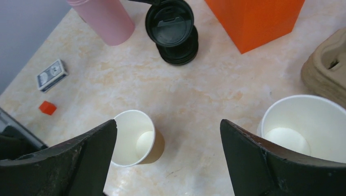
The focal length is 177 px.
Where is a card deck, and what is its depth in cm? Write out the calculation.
Location: (52, 74)
Edge pixels: (37, 87), (63, 65)
Apparent size = √((63 − 37)² + (87 − 65)²) = 34 px
Physical size ≈ 9.5 cm
Depth = focal length × physical size / apparent size = 177 × 9.5 / 34 = 49.5 cm
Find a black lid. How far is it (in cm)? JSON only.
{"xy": [169, 23], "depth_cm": 33.4}
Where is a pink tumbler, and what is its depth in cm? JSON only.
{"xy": [106, 20], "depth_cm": 42.9}
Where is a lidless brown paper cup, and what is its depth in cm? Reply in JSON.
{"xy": [134, 137], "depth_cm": 34.6}
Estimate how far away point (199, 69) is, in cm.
38.8
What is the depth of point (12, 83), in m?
0.57
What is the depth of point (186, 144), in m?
0.33
